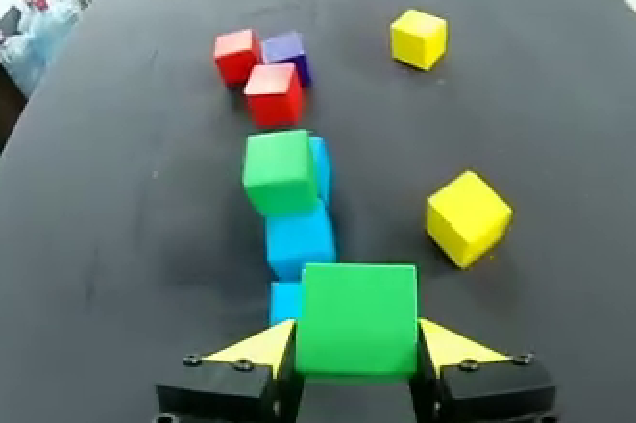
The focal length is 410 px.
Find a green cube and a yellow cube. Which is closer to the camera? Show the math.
Green cube: at (356, 331), depth ≈ 9.6 cm
Yellow cube: at (465, 212), depth ≈ 19.0 cm
Comparison: 9.6 < 19.0
Answer: green cube
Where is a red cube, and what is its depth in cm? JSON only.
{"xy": [273, 95], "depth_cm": 25.6}
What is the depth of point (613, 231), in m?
0.205
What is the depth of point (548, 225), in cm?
21.3
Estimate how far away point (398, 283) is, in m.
0.103
